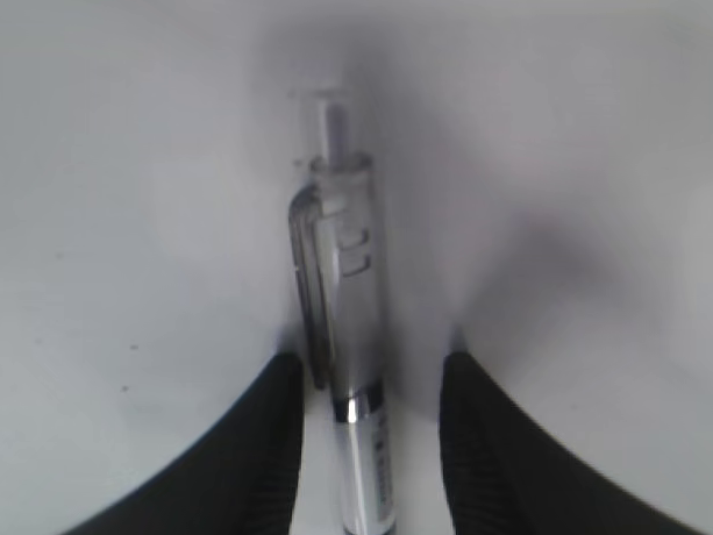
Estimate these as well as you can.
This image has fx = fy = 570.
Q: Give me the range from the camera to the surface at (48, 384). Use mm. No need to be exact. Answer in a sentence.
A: The z-distance from the camera to the surface at (48, 384) is 120 mm.
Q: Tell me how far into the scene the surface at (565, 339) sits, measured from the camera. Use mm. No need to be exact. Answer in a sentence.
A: By my estimate, the surface at (565, 339) is 112 mm from the camera.
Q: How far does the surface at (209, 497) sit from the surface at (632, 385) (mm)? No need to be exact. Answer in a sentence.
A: Measured in 3D, the distance from the surface at (632, 385) to the surface at (209, 497) is 86 mm.
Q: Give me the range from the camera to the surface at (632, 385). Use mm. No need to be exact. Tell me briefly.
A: The depth of the surface at (632, 385) is 117 mm.
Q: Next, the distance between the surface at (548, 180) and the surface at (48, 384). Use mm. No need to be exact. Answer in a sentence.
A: The direct distance between the surface at (548, 180) and the surface at (48, 384) works out to 106 mm.
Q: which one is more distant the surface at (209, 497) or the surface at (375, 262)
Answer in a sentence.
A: Between the surface at (209, 497) and the surface at (375, 262), the greater distance from the camera belongs to the surface at (375, 262).
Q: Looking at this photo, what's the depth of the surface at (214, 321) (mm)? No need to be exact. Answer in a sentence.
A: Along the camera's viewing axis, the surface at (214, 321) is 112 mm out.
